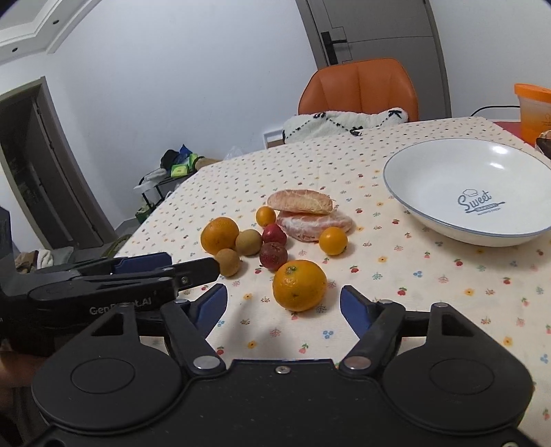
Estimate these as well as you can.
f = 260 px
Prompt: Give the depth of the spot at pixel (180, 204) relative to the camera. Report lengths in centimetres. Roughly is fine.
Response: Approximately 46 cm.

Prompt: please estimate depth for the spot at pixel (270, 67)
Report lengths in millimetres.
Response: Approximately 1500 mm.

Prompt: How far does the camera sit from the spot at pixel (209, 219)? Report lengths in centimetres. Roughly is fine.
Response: Approximately 37 cm.

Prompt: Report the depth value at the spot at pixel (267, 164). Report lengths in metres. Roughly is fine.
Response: Approximately 0.49 m.

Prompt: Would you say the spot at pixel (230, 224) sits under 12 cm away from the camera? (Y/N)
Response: N.

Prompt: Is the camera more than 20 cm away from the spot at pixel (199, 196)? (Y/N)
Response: Y.

